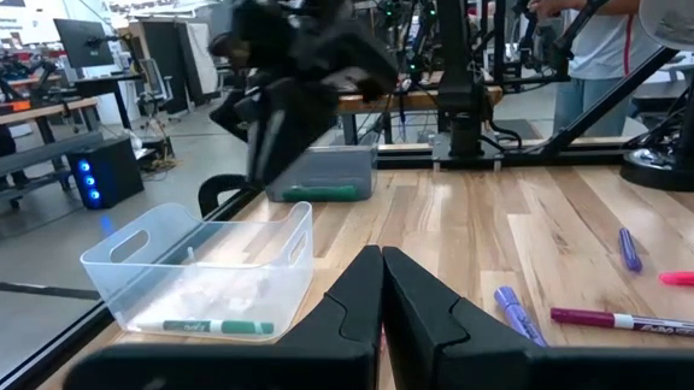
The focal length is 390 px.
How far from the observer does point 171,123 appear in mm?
5306

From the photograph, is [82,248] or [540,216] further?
[82,248]

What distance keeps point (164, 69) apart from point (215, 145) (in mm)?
991

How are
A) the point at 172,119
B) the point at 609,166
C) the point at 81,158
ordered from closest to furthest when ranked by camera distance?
the point at 609,166, the point at 81,158, the point at 172,119

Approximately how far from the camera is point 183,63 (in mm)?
4615

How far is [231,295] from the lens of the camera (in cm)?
34.3

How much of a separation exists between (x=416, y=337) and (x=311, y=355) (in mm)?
42

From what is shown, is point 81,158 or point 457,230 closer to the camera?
point 457,230

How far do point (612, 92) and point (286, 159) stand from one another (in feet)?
2.02

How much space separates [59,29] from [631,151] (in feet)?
13.21

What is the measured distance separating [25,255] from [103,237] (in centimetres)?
42.4

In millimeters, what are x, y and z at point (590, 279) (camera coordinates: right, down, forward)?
(246, 86, 387)

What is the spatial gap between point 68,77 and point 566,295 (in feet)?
13.57

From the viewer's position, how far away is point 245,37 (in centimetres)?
29.6

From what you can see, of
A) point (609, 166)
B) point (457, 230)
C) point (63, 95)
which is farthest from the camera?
point (63, 95)

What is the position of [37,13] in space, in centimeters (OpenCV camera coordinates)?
(-283.6, -166.3, 359.2)

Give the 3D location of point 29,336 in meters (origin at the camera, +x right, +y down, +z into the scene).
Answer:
(-1.318, 0.588, 1.608)

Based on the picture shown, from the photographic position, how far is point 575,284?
381mm

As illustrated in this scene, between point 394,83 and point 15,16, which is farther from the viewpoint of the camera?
point 15,16

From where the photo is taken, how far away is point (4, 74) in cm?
290.0

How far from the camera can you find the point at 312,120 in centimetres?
31.6

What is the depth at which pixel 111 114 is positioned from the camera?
3.76 m

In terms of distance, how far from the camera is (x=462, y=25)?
61.2 cm
